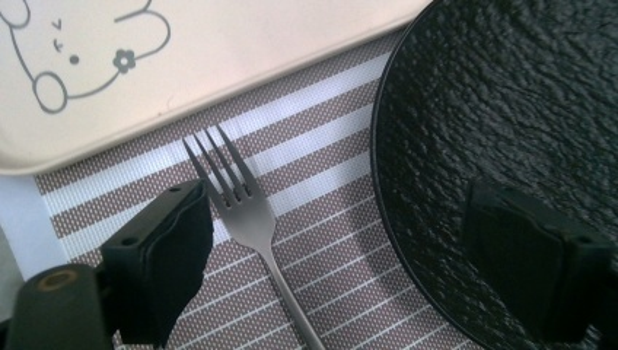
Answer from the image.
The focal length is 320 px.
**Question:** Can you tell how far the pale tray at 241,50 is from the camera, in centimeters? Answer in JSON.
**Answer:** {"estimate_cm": 16.7}

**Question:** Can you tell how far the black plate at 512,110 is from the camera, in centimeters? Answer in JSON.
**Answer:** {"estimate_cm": 17.2}

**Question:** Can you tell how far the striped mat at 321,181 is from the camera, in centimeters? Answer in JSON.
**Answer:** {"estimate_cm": 16.7}

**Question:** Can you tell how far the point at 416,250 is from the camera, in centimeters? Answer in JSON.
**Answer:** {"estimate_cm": 14.8}

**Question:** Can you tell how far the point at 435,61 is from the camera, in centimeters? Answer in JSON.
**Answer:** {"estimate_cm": 16.2}

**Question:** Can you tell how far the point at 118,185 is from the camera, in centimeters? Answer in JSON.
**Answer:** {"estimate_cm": 15.4}

